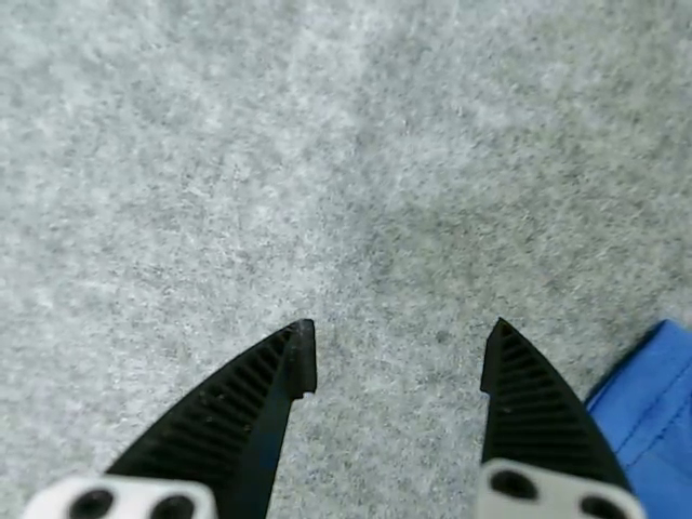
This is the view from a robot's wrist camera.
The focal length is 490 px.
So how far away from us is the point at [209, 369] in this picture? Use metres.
0.155 m
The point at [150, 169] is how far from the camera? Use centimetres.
13.9 cm
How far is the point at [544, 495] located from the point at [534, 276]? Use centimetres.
8.7 cm
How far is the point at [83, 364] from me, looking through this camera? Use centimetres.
15.5 cm
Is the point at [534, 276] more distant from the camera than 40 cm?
No
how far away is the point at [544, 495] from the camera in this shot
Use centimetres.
7.1 cm
